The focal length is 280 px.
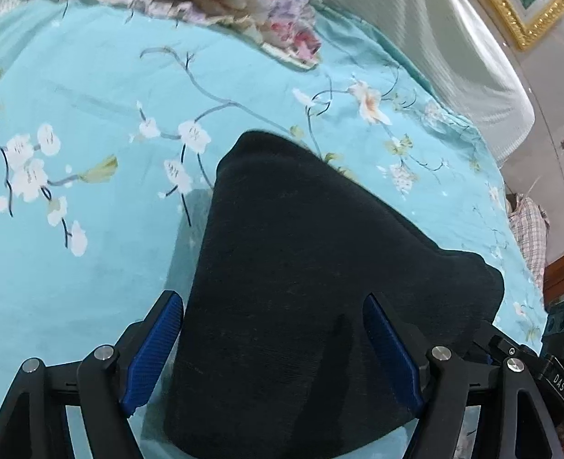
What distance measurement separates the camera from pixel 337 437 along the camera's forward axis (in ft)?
0.38

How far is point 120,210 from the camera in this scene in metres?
0.15

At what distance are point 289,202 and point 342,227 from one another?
31mm

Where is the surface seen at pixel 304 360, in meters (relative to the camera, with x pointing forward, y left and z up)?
(0.119, -0.010, -0.059)

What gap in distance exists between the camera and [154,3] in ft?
0.79

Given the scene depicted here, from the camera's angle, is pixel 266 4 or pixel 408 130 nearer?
pixel 266 4

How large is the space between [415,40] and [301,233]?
0.60 metres

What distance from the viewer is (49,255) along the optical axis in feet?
0.36

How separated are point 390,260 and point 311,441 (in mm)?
108

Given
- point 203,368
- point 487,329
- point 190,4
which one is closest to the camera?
point 203,368

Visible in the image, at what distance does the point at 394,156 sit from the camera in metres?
0.40

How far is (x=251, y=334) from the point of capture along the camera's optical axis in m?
0.12

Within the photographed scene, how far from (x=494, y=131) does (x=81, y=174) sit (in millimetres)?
1006

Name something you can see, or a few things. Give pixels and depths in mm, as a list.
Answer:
- turquoise floral bedspread [48, 269]: 106 mm
- black pants [301, 278]: 129 mm

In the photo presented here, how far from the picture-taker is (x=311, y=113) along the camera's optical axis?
0.32m

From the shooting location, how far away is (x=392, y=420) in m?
0.13

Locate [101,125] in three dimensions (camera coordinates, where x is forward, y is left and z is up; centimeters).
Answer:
(15.9, 12.5, 7.1)

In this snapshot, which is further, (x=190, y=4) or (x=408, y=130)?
(x=408, y=130)
